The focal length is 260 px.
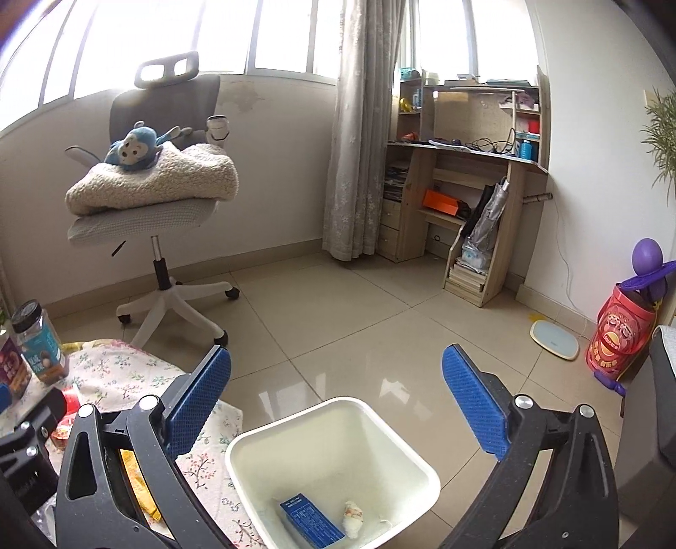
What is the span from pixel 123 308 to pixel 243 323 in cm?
55.5

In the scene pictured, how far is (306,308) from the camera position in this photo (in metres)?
1.076

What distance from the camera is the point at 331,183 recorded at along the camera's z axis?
4.368ft

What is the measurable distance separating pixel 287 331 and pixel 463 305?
2.654 ft

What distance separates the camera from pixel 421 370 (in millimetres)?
775

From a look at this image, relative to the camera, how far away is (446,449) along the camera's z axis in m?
0.512

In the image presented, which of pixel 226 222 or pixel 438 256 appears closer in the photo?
pixel 226 222

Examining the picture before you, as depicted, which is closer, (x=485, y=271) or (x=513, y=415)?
(x=513, y=415)

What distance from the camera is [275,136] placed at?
1.222m

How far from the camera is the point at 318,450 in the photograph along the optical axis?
379mm

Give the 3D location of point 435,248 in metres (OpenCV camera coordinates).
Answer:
(0.668, -0.187, 1.701)

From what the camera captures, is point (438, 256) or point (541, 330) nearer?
point (541, 330)

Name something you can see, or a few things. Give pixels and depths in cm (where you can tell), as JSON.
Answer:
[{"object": "tiled floor", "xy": [338, 321], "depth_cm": 100.7}, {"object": "red toy bucket", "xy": [619, 338]}, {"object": "curtain", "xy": [359, 126], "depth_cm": 112.8}]

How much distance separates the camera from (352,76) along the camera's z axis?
1009 millimetres

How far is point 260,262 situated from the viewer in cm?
143.4

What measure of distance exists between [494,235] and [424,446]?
888 mm

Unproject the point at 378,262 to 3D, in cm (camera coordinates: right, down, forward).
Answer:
(24.3, -8.4, 154.8)

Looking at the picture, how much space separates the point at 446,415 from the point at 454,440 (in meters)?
0.086
